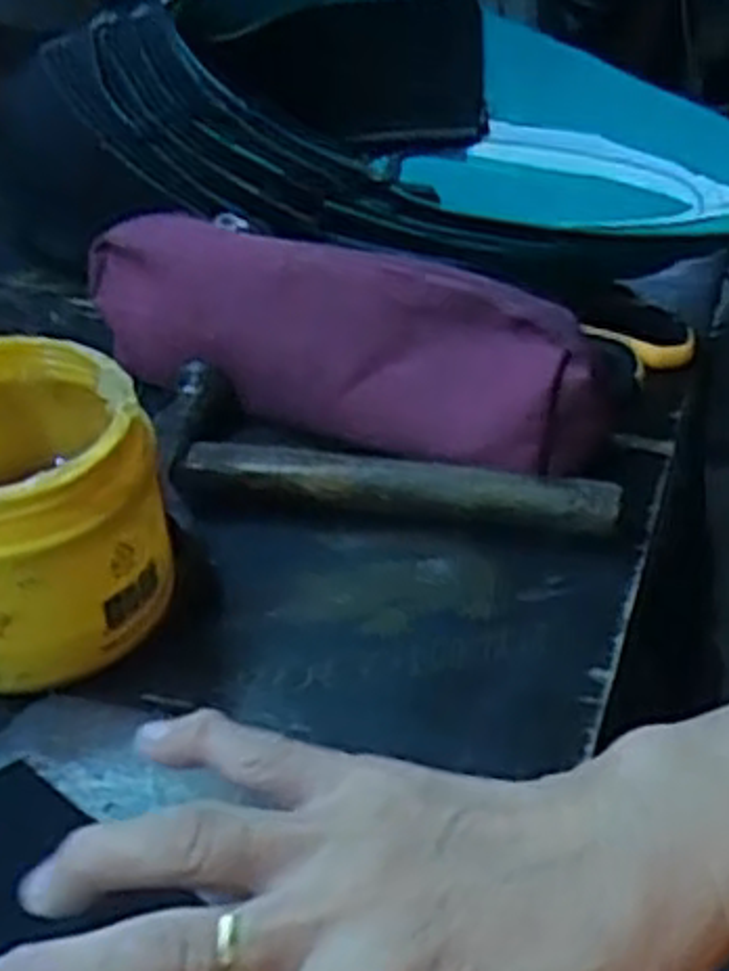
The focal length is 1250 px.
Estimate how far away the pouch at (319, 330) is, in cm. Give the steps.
Endpoints: (93, 297), (609, 393)
True span ~ 21.3 cm
Apparent span = sqrt((609 - 93)**2 + (393 - 297)**2) = 525 px
Distance = focal length * true span / apparent span = 1250 * 21.3 / 525 = 50.7 cm
